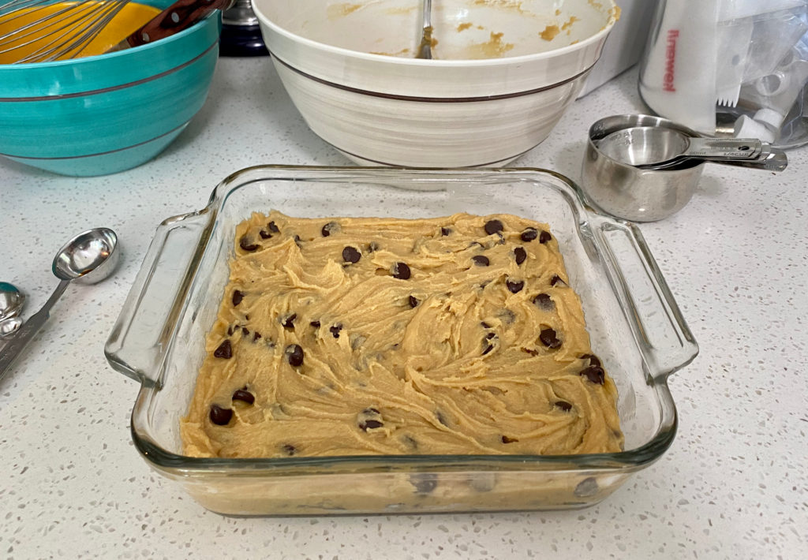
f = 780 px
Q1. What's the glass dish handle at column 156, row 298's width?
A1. 2.4 centimetres

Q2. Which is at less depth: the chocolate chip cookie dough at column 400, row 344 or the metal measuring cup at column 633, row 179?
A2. the chocolate chip cookie dough

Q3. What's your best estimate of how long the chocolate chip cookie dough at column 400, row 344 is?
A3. 18.4 centimetres

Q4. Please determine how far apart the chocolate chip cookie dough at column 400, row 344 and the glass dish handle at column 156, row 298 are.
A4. 11.7 centimetres

